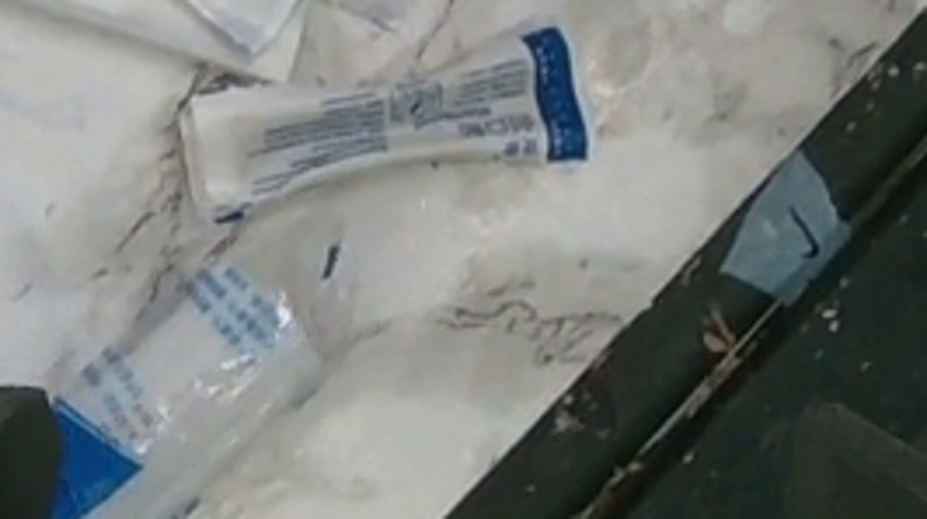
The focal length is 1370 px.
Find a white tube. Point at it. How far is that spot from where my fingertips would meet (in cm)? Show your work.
Where the fingertips would meet: pixel (407, 439), depth ≈ 14.9 cm
White tube: pixel (507, 102), depth ≈ 28.6 cm
Ahead = object depth - fingertip depth = 28.6 - 14.9 = 13.7 cm
Right of the fingertips ≈ 1.5 cm
Down from the fingertips ≈ -5.3 cm
Distance = √(ahead² + right² + down²) = √(13.7² + 1.5² + (-5.3)²) = 14.8 cm
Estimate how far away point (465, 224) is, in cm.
29.3
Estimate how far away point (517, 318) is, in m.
0.30
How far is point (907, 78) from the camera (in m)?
0.33
